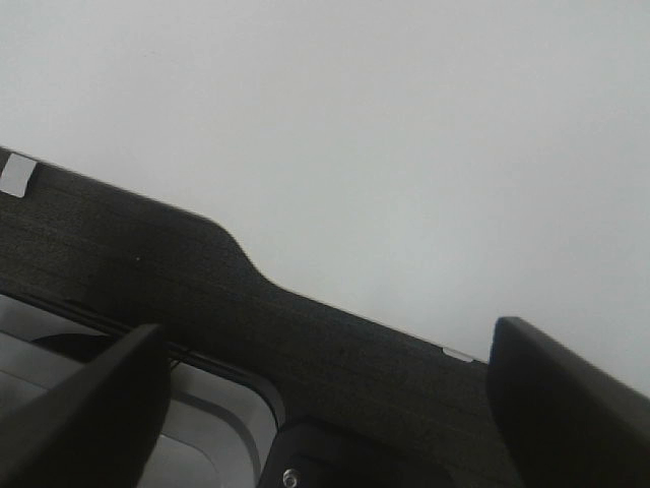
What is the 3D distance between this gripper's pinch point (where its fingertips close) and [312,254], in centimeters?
17.2

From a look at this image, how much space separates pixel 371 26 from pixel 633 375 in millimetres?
248

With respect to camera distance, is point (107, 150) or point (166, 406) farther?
point (107, 150)

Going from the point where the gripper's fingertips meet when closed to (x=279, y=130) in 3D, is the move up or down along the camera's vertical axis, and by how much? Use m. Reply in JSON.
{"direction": "up", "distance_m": 0.089}

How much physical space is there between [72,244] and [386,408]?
78.8cm

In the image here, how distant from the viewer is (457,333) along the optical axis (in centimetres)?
28.0

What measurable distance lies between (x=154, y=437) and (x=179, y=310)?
41.87 inches

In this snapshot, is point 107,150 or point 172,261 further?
point 172,261

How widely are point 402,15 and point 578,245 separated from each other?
0.17 m

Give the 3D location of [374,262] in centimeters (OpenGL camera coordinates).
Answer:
(2.8, -2.1, -29.0)

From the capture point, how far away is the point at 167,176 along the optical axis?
0.30 metres

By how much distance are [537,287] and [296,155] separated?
0.515 ft

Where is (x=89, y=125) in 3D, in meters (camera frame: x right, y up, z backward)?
(-0.144, 0.062, -0.313)

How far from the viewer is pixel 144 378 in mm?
105

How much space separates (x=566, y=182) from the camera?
0.29 metres

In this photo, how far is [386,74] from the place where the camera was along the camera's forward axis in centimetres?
31.1

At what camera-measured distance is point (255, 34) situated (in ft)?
1.05

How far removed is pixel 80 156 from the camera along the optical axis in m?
0.31

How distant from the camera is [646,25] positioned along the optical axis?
0.31m

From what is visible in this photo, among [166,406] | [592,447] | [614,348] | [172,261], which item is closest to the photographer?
[592,447]

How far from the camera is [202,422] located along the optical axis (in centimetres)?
61.3

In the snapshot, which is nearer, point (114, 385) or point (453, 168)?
point (114, 385)

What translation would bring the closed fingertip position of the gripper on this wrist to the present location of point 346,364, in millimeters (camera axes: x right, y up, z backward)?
(46, -262, -964)

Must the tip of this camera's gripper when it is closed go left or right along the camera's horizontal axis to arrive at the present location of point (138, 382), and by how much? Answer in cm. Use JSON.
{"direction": "left", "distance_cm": 3.7}

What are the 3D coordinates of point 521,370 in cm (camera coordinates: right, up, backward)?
(4.0, -2.9, -10.4)

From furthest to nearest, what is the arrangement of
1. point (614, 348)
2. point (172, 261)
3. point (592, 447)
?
point (172, 261) → point (614, 348) → point (592, 447)

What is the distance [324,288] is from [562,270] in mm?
133
